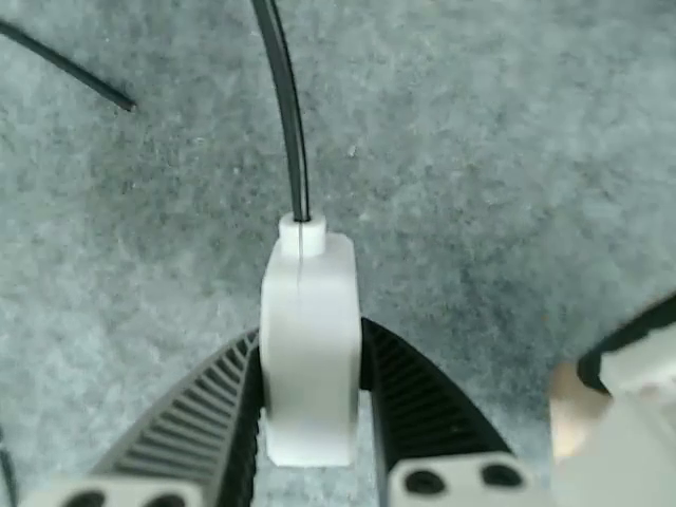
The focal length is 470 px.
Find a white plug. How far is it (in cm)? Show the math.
Pixel: (307, 306)
Opposite edges: (310, 221), (310, 466)
Size in pixels = 466 - 221 = 245 px
Real size ≈ 6.0 cm
Depth = focal length * real size / size in pixels = 470 * 6.0 / 245 = 11.5 cm
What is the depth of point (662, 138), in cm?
13.5
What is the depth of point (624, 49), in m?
0.130
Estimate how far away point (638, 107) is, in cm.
13.4
